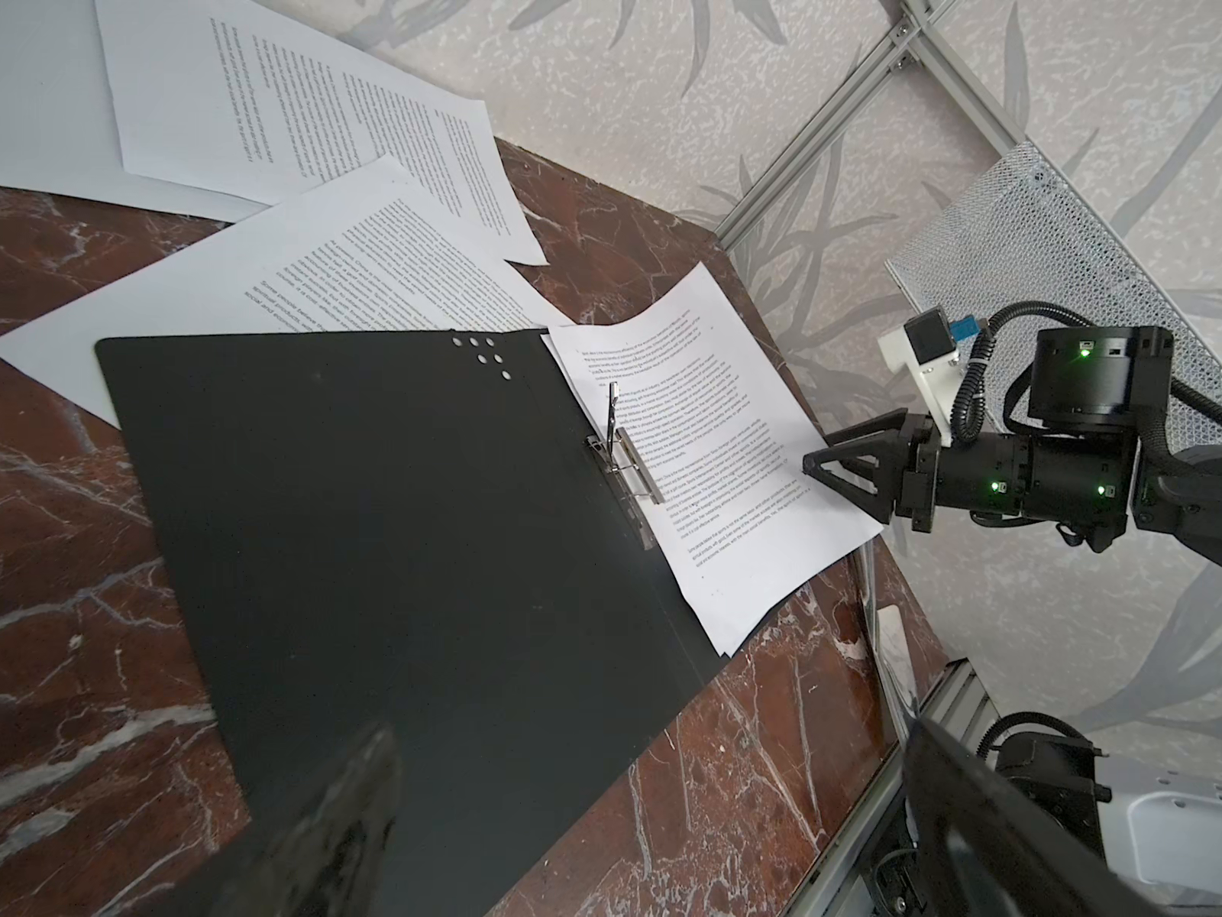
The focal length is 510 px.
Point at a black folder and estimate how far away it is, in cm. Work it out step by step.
Pixel: (415, 575)
Edges: (349, 333), (529, 866)
Apparent size = sqrt((529 - 349)^2 + (866 - 333)^2) = 563 px
Actual size: about 30.8 cm
Depth = focal length * actual size / apparent size = 510 * 30.8 / 563 = 27.9 cm
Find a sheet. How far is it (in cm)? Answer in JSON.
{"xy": [252, 109], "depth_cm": 36.9}
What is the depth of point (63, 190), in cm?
26.7
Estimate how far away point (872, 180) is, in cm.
76.4
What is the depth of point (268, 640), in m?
0.233
